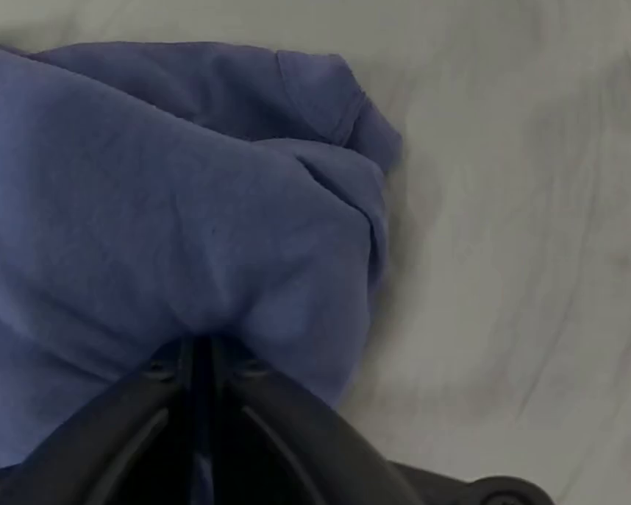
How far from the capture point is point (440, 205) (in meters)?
0.124

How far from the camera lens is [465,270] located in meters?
0.122

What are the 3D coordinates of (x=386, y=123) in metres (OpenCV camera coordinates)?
(0.023, -0.039, 0.126)

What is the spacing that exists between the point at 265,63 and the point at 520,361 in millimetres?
122

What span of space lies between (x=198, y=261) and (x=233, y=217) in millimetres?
15

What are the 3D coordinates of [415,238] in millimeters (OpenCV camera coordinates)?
(30, -3, 123)

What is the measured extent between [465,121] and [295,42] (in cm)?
6.4

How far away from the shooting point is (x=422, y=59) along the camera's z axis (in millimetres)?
131

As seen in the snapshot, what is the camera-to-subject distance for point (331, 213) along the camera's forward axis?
0.365ft

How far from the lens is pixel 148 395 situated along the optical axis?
0.261 ft

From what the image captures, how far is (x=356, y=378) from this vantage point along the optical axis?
0.390ft

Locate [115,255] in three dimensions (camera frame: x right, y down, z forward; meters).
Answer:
(-0.056, 0.002, 0.109)

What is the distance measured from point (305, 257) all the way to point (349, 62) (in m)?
0.069

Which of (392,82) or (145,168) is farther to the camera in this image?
(392,82)

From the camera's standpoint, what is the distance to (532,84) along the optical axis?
129mm

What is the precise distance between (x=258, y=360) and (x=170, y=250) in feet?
0.125

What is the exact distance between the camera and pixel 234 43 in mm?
132

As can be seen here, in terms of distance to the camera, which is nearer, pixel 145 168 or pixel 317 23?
pixel 145 168

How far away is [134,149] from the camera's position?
108mm

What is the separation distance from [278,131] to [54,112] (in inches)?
2.84
